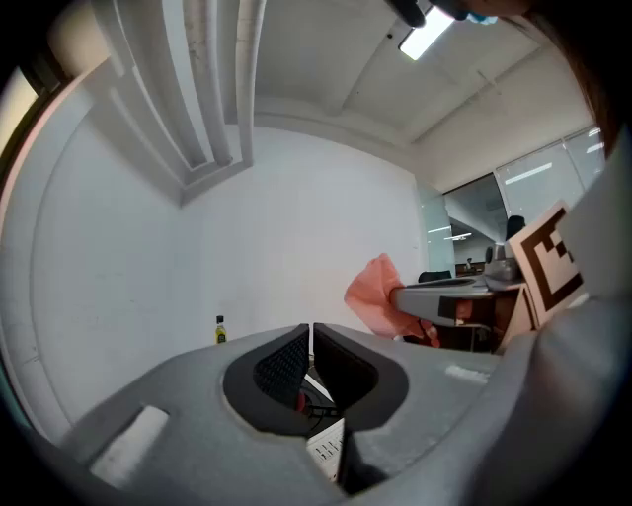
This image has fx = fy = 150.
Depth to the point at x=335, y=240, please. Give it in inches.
50.0 in
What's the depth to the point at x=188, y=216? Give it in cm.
92.4 cm
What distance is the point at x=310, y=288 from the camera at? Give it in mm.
1148 mm
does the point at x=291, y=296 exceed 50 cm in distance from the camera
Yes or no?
yes
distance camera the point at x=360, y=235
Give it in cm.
136.3 cm
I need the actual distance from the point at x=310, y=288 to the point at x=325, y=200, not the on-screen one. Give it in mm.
775 mm
